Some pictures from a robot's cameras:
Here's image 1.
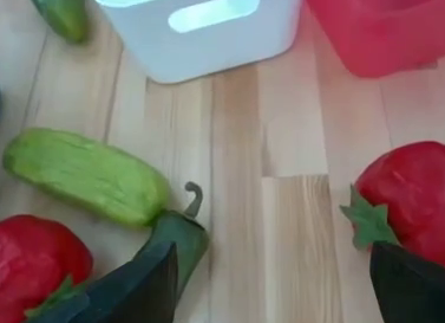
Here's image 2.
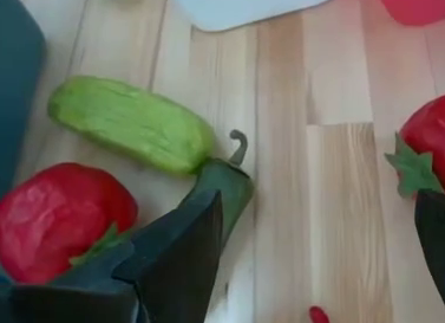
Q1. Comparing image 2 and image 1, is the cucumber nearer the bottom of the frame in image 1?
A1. yes

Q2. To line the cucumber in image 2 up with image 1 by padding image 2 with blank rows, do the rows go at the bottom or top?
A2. top

